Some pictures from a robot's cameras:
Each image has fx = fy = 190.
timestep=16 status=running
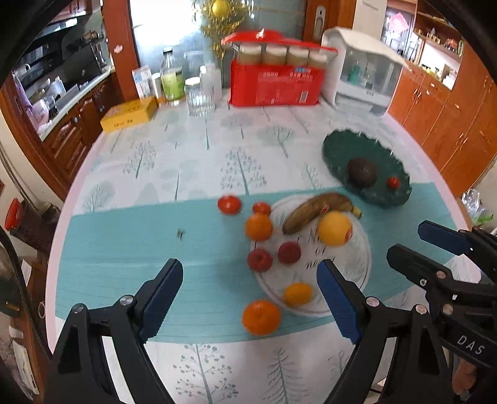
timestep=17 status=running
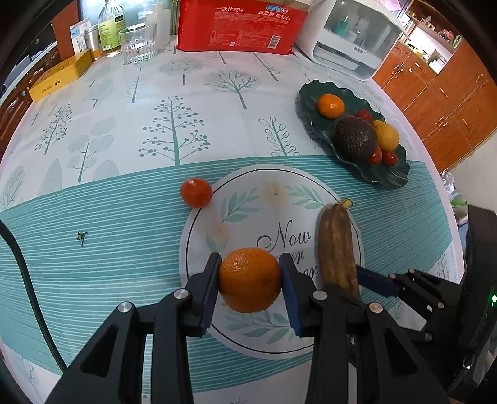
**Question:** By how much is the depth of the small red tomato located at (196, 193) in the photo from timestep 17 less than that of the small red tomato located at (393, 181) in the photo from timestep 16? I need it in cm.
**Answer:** 17.4 centimeters

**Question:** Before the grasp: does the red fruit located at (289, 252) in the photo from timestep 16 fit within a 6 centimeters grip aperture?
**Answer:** Yep

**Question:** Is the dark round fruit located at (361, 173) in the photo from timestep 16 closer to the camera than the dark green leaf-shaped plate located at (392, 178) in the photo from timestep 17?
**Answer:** Nope

